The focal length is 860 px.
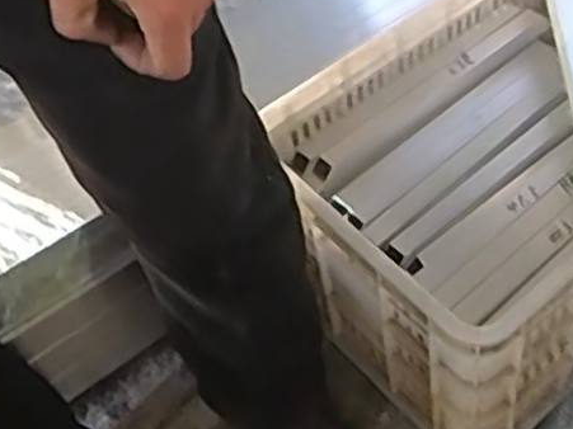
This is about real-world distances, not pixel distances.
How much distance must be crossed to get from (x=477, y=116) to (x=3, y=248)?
0.523m

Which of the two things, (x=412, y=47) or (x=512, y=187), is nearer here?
(x=512, y=187)

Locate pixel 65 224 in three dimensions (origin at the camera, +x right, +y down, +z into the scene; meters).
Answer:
(-0.200, 0.008, 0.806)

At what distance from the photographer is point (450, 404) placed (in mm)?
813

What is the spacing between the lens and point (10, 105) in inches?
51.41

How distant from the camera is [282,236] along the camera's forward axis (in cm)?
68.9

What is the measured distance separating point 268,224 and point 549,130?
1.327 ft

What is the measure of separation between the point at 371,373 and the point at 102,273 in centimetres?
30.2

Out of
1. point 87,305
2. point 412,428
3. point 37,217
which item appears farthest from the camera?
point 87,305

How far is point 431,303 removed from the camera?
0.698 m

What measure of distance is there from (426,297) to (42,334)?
508mm

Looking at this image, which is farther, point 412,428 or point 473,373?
point 412,428

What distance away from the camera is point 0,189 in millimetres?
835

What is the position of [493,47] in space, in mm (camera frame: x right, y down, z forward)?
(242, -195, 982)

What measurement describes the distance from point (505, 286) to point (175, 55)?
423mm

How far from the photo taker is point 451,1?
3.061 ft

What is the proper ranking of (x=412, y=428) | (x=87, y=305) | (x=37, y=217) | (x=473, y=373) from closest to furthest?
(x=473, y=373) → (x=37, y=217) → (x=412, y=428) → (x=87, y=305)

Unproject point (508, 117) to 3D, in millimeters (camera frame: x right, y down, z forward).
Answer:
(252, -110, 955)

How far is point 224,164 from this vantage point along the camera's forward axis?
57.5 cm

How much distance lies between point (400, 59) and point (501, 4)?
0.531 ft

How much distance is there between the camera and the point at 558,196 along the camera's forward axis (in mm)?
824

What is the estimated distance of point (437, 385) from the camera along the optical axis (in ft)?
2.642
